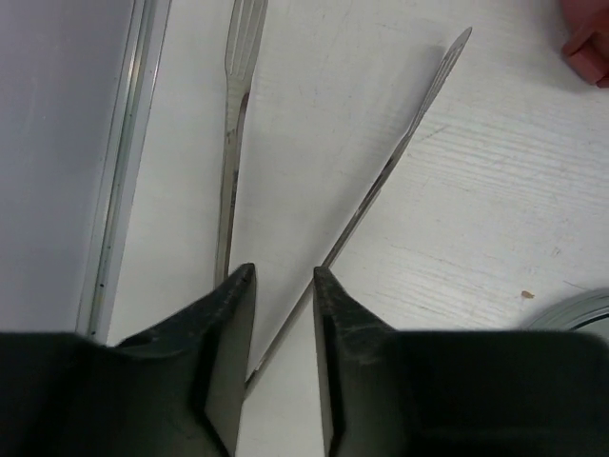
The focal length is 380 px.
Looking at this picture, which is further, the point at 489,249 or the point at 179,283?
the point at 179,283

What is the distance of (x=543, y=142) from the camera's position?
20.2cm

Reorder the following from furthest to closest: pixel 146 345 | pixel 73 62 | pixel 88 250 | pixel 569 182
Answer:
1. pixel 88 250
2. pixel 73 62
3. pixel 569 182
4. pixel 146 345

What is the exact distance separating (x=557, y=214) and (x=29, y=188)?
318 millimetres

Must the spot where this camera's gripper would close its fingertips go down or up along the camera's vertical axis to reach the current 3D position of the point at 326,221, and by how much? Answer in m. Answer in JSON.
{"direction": "up", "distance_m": 0.023}

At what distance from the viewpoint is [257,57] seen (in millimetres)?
219

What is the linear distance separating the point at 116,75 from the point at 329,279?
20.6cm

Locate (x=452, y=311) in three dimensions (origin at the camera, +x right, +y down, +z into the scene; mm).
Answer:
(94, 48, 226)

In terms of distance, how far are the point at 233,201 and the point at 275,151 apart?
4.1cm

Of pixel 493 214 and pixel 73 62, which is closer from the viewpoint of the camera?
pixel 493 214

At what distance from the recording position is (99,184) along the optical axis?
25.9 centimetres

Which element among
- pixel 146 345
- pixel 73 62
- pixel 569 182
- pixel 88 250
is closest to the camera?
pixel 146 345

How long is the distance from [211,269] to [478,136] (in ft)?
0.593

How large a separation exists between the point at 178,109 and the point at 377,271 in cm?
16.0

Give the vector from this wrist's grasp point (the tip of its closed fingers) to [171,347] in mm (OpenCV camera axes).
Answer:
(-18, 5, -79)

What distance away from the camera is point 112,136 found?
0.249 m

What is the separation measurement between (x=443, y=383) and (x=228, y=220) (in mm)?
217

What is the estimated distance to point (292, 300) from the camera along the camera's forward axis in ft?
0.794

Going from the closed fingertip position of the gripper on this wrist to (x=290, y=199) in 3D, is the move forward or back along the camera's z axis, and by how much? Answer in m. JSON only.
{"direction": "forward", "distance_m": 0.081}

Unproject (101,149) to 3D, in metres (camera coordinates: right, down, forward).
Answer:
(-0.133, -0.056, 0.252)

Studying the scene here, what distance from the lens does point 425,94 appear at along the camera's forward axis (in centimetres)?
20.7

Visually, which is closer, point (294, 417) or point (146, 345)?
point (146, 345)

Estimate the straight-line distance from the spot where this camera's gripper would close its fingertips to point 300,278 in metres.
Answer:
0.090

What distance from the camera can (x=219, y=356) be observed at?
0.084 m

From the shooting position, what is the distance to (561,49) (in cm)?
19.1

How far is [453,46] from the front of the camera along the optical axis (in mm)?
200

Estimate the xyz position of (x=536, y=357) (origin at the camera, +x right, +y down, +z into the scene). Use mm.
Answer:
(21, 11, 33)
